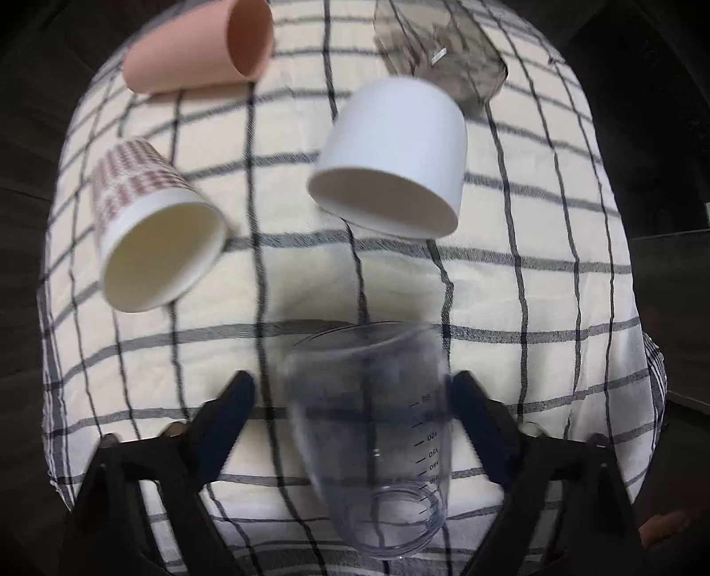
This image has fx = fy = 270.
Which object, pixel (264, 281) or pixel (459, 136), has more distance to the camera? Pixel (264, 281).
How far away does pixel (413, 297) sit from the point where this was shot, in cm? 15.1 centimeters.
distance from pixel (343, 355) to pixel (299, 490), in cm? 10.7 centimeters.
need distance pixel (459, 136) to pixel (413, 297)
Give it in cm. 8.9 centimeters.
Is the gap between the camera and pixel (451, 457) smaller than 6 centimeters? No.
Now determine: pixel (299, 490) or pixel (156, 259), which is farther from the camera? Pixel (299, 490).
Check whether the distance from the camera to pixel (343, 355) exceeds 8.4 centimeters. Yes.
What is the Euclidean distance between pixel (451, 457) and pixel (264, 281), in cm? 16.7 centimeters.
